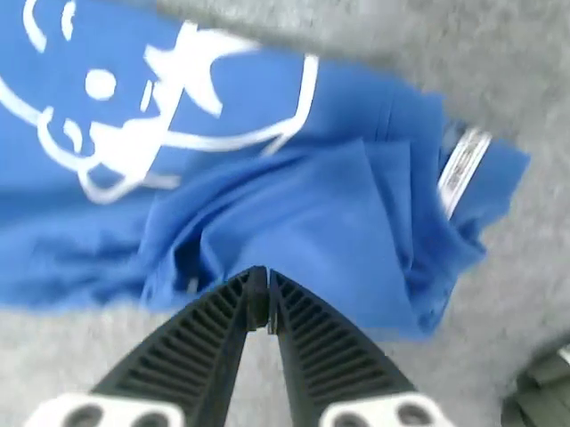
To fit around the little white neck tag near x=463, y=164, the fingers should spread 1.3 centimetres.
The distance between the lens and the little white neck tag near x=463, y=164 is 17.3 centimetres.
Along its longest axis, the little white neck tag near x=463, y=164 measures 3.5 centimetres.
